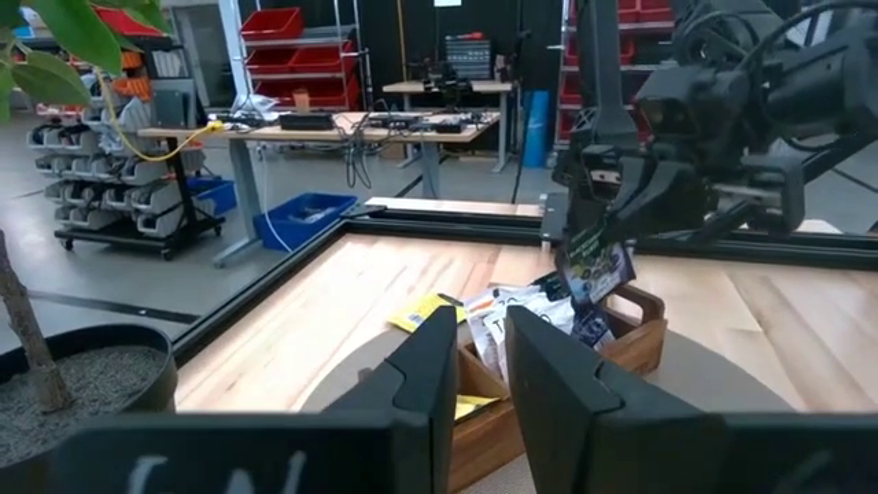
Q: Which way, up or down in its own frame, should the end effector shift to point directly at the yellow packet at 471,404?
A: Move the gripper down.
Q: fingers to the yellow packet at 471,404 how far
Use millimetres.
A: Approximately 209 mm.
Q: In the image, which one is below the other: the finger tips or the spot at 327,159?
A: The finger tips appear below the spot at 327,159 in the image.
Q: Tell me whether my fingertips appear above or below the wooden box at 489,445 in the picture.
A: In the picture, the fingertips are above the wooden box at 489,445.
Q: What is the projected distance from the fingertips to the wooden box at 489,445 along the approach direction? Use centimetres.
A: About 12.8 cm along the axis.
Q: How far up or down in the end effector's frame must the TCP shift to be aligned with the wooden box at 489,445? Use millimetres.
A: It's 158 mm down.
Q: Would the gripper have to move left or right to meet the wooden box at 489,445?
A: right
